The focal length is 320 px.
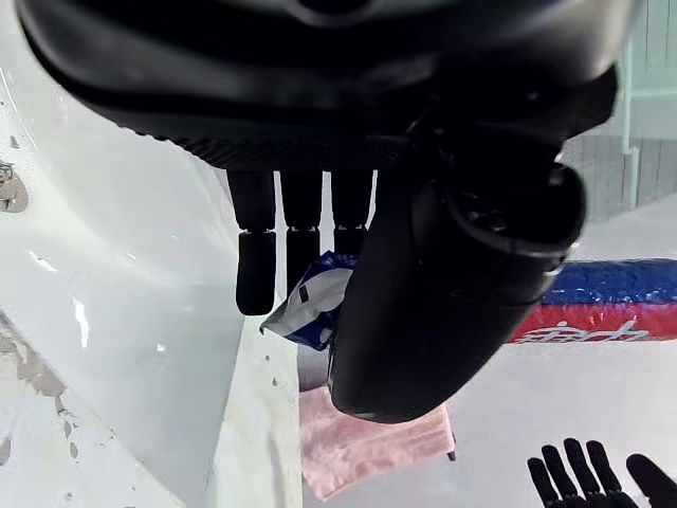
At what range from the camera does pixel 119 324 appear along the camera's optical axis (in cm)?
36.1

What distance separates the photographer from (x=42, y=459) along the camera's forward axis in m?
0.139

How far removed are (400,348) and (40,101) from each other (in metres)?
0.462

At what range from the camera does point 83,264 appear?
0.371 meters

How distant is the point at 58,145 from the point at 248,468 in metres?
0.385

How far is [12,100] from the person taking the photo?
1.036 feet

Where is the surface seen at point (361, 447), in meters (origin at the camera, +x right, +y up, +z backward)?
(0.018, -0.388, -0.703)

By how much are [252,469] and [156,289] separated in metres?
0.254

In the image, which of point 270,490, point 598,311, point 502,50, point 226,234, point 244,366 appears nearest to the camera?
point 502,50

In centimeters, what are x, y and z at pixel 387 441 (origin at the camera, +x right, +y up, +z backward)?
(7.6, -38.1, -71.1)

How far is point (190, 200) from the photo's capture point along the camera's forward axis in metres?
0.434

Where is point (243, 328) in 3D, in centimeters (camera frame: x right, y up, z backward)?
(-13.7, -7.6, -40.5)

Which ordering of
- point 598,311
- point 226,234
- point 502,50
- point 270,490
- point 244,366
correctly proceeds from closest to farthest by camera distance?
1. point 502,50
2. point 598,311
3. point 270,490
4. point 244,366
5. point 226,234

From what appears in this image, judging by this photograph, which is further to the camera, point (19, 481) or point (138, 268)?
point (138, 268)

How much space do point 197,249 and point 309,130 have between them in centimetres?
42.6

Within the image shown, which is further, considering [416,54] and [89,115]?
[89,115]

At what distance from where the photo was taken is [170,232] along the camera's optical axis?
0.410 m

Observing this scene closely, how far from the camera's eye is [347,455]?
0.706m

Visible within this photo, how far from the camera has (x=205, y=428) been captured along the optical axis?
0.887 ft

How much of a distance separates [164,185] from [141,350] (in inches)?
7.68

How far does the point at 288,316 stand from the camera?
0.119 metres

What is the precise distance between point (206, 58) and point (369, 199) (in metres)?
0.089

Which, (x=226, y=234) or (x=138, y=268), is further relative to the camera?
(x=226, y=234)
